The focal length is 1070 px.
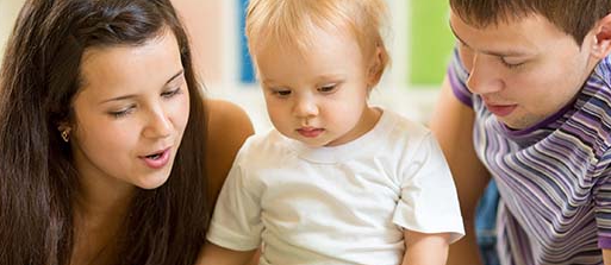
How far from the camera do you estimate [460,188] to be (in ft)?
5.59

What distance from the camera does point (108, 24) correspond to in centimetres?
134

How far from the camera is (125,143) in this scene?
1367mm

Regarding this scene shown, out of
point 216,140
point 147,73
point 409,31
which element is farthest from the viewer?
point 409,31

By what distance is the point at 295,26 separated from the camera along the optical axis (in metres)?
1.34

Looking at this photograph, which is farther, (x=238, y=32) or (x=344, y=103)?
(x=238, y=32)

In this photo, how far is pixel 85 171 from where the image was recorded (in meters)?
1.51

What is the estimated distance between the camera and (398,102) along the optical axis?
96.7 inches

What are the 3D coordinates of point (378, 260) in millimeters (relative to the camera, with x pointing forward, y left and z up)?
(1411, -95, -169)

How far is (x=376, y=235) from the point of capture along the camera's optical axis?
1.41m

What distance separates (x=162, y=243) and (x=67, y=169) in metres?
0.17

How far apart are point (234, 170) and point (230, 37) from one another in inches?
44.2

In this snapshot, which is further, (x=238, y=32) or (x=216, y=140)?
(x=238, y=32)

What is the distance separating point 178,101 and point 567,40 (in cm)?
49

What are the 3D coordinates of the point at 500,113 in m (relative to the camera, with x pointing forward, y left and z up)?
(1.39, -0.25, 0.02)

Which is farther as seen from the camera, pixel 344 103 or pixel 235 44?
pixel 235 44

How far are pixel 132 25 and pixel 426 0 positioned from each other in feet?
3.93

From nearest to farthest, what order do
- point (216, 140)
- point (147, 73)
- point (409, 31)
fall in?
1. point (147, 73)
2. point (216, 140)
3. point (409, 31)

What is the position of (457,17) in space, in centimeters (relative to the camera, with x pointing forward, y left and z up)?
(133, -19, 14)

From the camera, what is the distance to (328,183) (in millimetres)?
1426

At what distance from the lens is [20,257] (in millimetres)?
1429

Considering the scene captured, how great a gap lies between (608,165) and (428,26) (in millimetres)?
1162

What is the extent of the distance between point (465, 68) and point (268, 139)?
31cm
